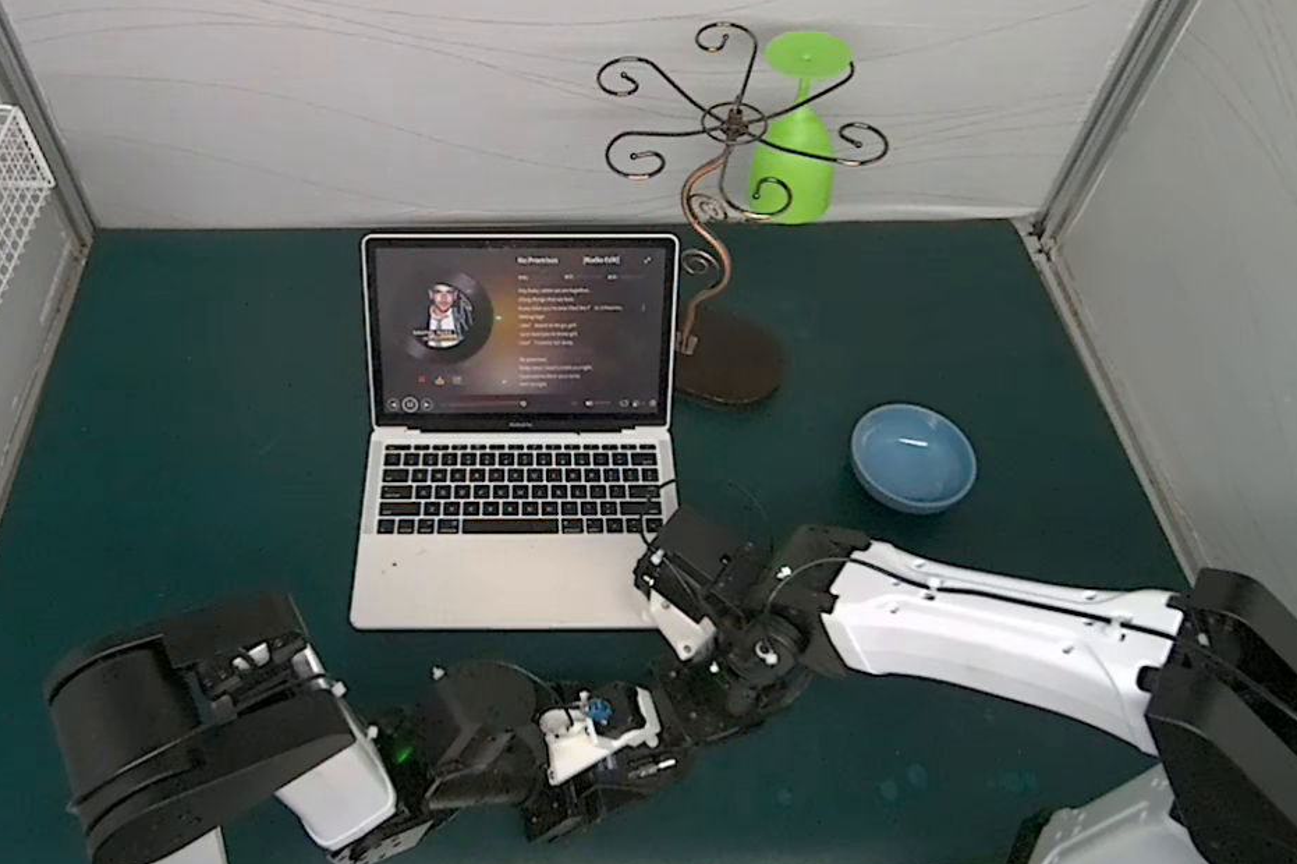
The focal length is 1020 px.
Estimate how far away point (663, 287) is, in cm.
98.8
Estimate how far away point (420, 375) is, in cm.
102.3
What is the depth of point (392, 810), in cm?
64.8
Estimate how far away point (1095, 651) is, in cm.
48.7
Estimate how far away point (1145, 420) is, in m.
1.119
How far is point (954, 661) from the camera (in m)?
0.541
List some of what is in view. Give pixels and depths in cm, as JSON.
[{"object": "green plastic goblet", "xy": [791, 170], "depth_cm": 97.6}, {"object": "dark metal cup stand", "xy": [734, 361], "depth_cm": 109.9}]
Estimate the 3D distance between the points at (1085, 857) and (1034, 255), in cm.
80.9
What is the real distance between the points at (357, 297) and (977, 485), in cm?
62.1
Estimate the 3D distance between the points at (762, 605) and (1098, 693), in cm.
18.9
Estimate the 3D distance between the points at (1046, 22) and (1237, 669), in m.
0.774
